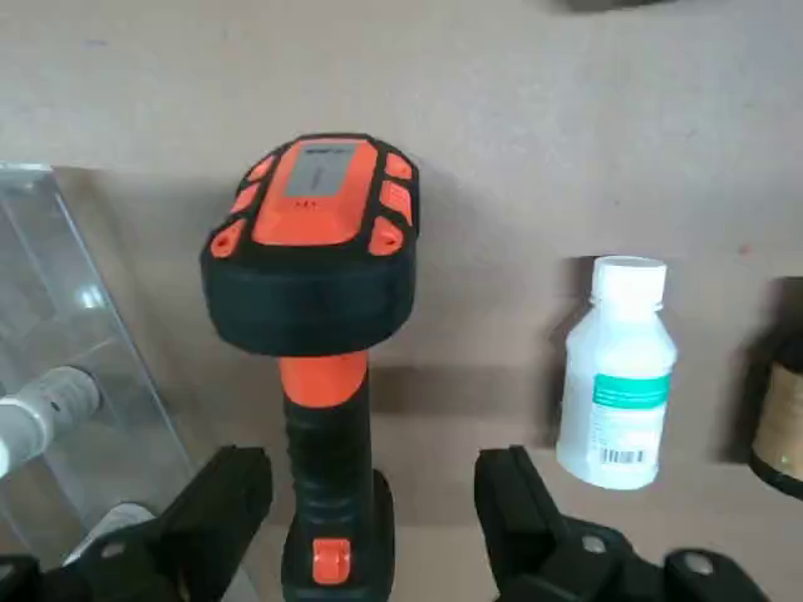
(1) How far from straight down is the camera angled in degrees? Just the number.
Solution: 16
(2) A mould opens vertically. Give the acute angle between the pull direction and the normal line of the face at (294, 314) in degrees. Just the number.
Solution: 2
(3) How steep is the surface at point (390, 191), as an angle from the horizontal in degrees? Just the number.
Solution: 70
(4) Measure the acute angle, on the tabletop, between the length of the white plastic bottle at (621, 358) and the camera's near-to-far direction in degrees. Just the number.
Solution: 4
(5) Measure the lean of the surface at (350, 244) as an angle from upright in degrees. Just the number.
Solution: 27
